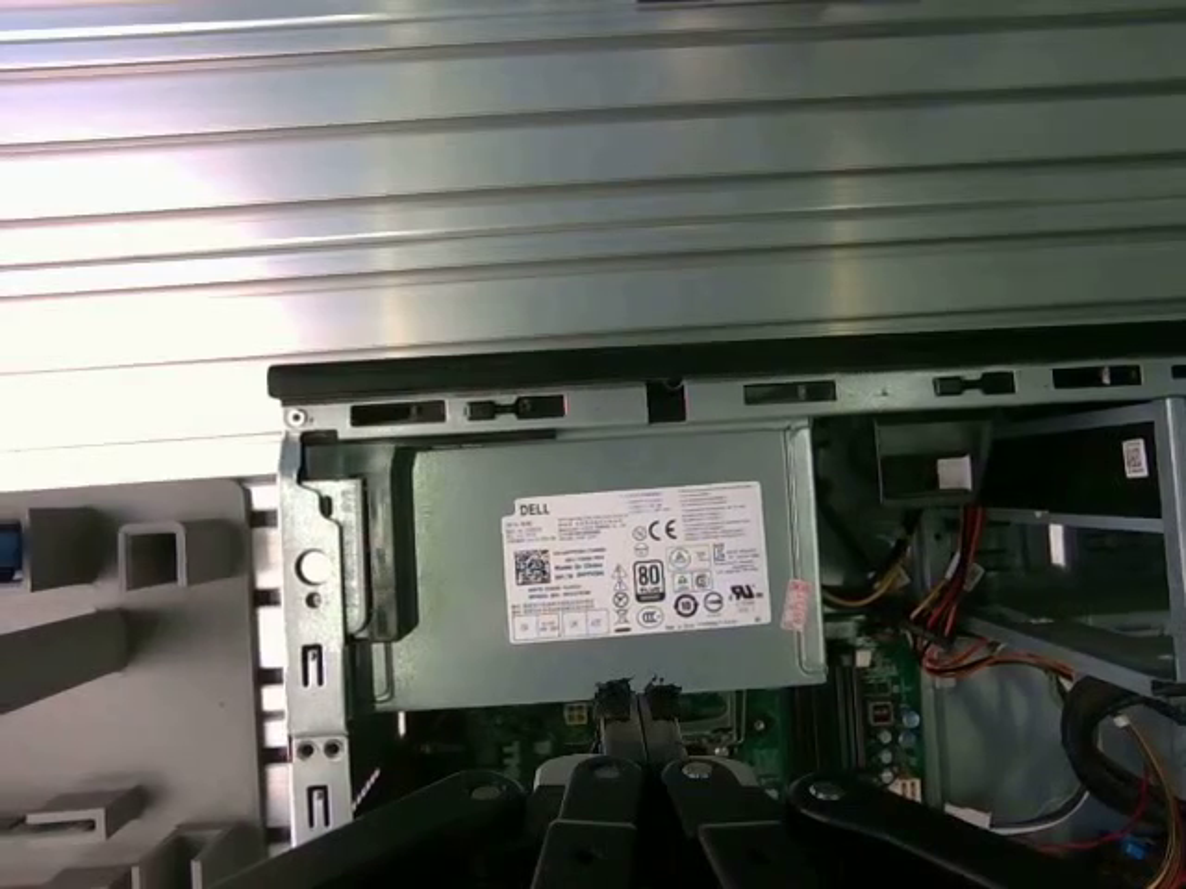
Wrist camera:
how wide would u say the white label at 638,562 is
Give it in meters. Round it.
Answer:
It's about 0.04 meters across.
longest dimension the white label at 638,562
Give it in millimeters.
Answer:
I'd guess 77 millimeters.
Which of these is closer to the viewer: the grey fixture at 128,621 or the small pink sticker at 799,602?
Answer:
The small pink sticker is in front.
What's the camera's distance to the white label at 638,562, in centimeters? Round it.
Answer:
The white label at 638,562 sits about 22 centimeters away.
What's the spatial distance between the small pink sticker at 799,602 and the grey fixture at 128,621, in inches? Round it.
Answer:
They're about 13 inches apart.
